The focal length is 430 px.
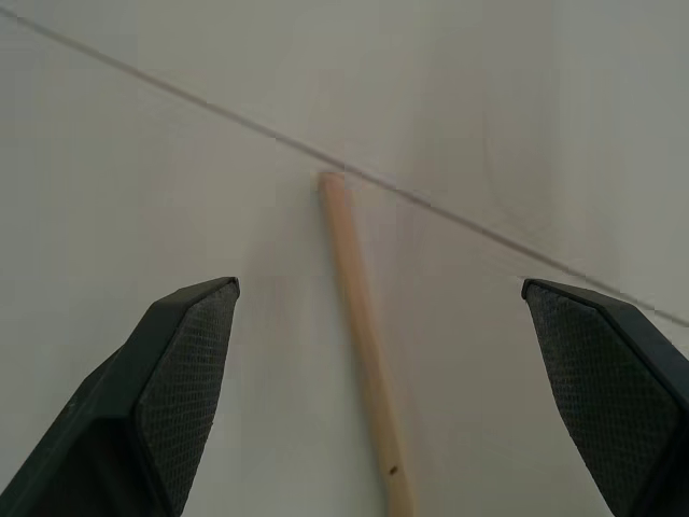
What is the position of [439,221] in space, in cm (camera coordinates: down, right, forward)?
(-1.5, 3.6, 16.2)

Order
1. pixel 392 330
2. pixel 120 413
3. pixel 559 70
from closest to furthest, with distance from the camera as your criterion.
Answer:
pixel 120 413
pixel 392 330
pixel 559 70

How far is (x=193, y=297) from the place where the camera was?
0.079m

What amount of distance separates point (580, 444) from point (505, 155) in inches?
4.96

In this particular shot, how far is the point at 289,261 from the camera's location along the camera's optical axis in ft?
0.484

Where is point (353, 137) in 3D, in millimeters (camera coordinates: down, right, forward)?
(-48, 4, 166)

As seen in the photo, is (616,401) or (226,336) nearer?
(616,401)

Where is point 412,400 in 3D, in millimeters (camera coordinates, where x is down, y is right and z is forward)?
(45, 22, 138)

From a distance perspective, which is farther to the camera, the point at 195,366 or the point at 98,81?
the point at 98,81

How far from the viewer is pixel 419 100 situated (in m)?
0.176

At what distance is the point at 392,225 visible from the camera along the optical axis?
0.158 m

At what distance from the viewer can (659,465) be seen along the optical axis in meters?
0.058

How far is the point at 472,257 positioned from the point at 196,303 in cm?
11.1

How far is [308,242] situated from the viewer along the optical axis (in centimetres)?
15.1

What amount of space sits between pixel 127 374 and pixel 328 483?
0.087 m

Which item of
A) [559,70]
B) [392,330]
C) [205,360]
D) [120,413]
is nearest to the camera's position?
[120,413]

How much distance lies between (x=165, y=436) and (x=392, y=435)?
8.8 centimetres

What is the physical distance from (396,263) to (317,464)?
0.071 m

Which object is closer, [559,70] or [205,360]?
[205,360]

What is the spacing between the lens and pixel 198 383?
7.6 cm

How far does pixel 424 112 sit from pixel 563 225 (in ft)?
0.237

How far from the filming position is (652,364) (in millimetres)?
61

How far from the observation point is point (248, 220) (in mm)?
150
